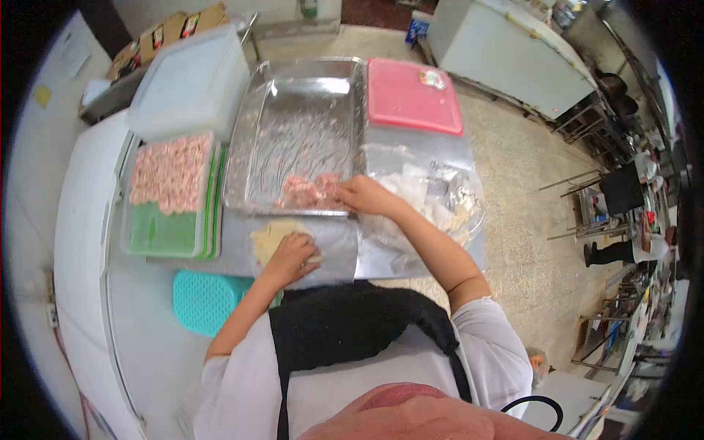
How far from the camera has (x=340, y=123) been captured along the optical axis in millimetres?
581

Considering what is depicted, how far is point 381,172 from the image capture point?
1.702 ft

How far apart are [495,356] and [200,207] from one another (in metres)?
0.554

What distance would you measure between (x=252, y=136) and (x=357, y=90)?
31.9 centimetres

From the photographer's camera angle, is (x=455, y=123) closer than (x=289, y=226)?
No

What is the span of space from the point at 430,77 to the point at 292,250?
0.722 m

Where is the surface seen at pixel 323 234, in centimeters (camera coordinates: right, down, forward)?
(-6.5, 2.8, 52.8)

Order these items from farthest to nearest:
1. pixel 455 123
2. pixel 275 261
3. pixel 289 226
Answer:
1. pixel 455 123
2. pixel 289 226
3. pixel 275 261

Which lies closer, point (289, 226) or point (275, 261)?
point (275, 261)

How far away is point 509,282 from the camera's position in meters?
1.420

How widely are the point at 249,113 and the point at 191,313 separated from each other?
2.467ft

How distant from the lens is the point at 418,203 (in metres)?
0.512

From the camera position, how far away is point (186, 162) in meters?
0.409

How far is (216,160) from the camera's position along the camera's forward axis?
0.461 meters

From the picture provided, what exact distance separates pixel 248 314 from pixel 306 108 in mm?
551

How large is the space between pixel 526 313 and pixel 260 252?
82.49 inches

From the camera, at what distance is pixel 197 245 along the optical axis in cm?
38.1

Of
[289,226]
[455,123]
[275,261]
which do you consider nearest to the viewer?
[275,261]

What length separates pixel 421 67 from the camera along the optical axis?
664 millimetres

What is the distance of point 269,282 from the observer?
0.402m

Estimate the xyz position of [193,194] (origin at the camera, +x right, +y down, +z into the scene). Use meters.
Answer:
(-0.332, -0.059, 0.390)

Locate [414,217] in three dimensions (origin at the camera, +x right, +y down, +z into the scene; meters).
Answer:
(0.108, -0.009, 0.373)
